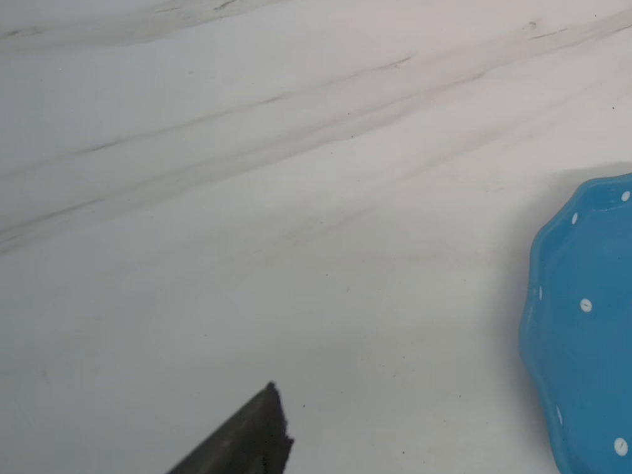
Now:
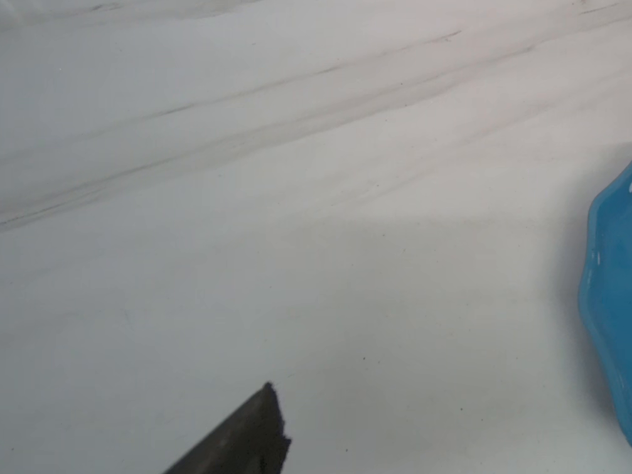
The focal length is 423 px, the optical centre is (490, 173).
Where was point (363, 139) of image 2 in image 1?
[307, 173]
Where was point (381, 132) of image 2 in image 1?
[327, 165]
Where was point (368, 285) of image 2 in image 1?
[309, 328]
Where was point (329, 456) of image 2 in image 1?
out of view
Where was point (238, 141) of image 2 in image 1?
[173, 178]
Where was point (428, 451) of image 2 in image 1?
out of view
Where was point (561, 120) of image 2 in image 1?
[509, 149]
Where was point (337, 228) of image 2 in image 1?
[278, 268]
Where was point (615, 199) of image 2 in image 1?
[558, 233]
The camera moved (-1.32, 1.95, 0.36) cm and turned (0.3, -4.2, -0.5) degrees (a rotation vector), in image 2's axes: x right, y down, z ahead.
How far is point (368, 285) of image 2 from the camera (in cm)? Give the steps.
Match in image 1: (309, 328)
Lens distortion: small, but non-square pixels can throw off triangulation
Estimated depth ~ 21.0 cm
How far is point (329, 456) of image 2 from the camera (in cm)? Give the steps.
Match in image 1: out of view, so can't triangulate
Estimated depth ~ 17.3 cm
